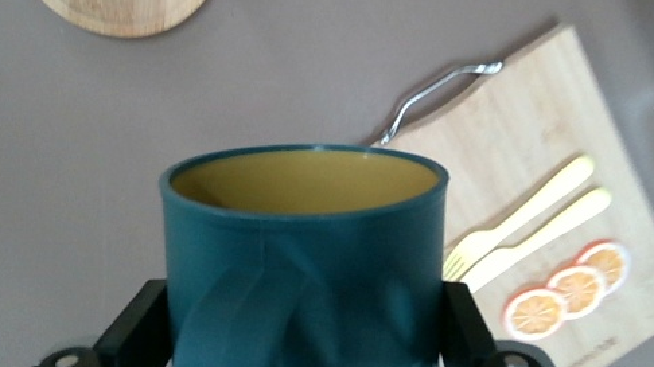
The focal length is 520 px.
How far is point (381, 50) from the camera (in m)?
0.405
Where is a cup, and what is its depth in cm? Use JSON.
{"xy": [306, 246], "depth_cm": 10.7}
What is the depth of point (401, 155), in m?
0.164
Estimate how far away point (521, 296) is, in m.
0.462
